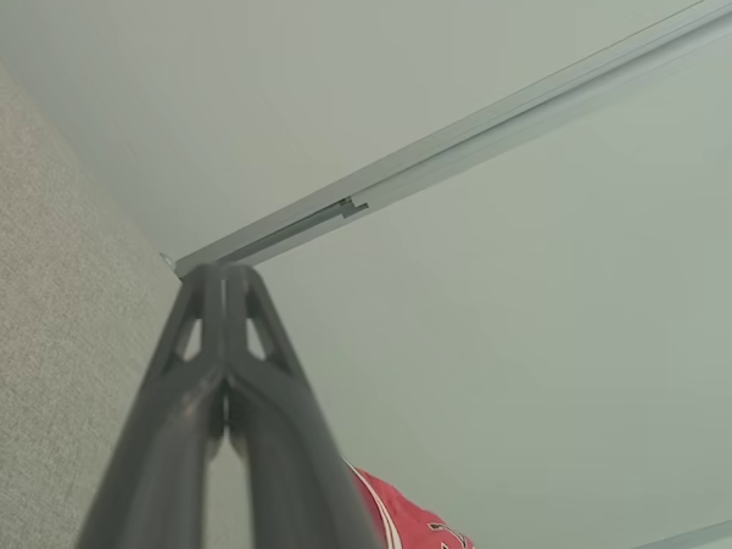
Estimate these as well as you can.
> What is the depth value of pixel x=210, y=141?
Estimated at 703 millimetres.
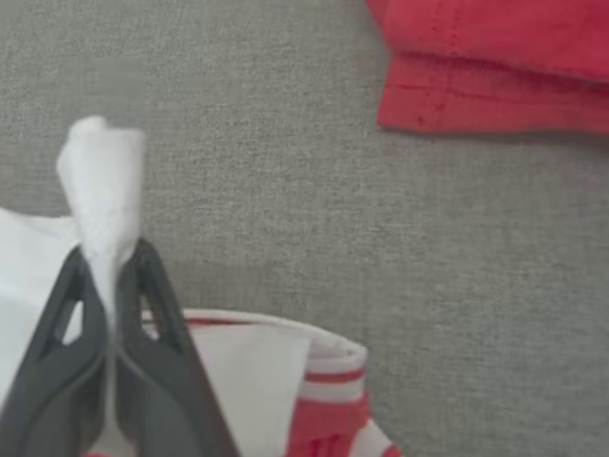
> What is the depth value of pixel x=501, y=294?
Estimated at 192 millimetres.
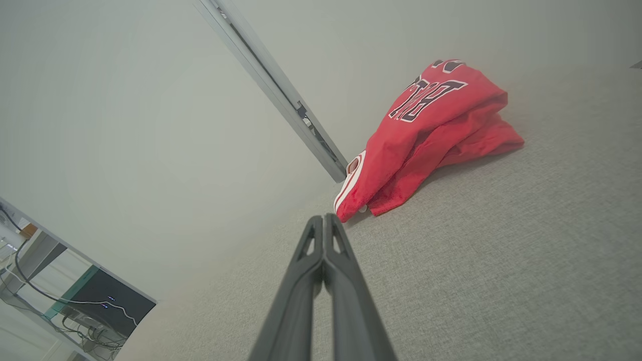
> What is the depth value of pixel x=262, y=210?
Estimated at 869 millimetres.
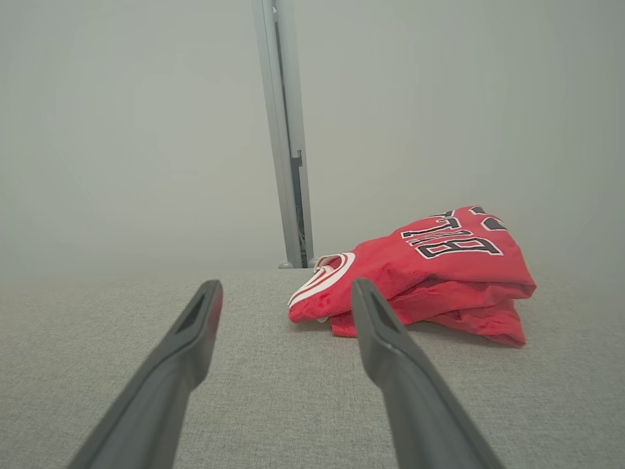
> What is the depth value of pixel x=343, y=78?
Estimated at 686 millimetres.
